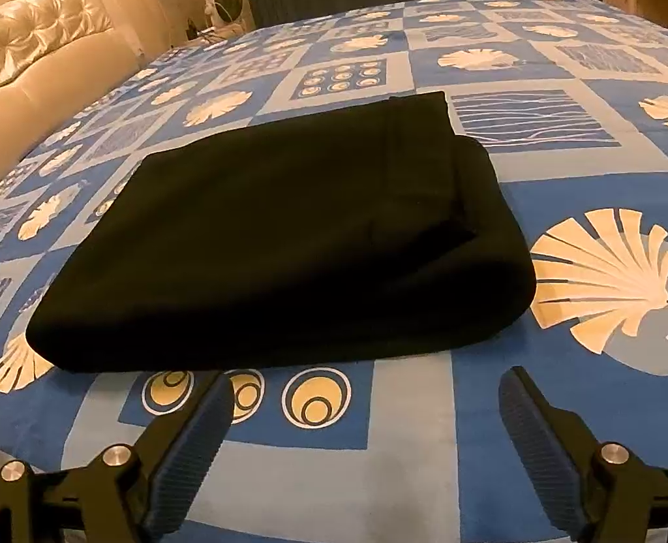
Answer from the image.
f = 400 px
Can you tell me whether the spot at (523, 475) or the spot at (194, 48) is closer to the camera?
The spot at (523, 475).
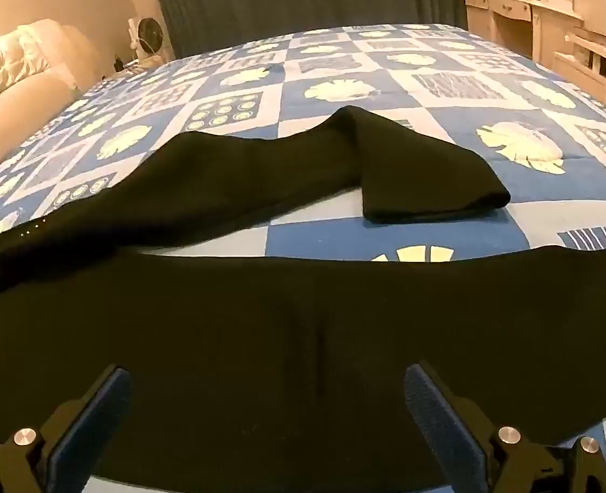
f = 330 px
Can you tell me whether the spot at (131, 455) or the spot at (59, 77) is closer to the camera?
The spot at (131, 455).
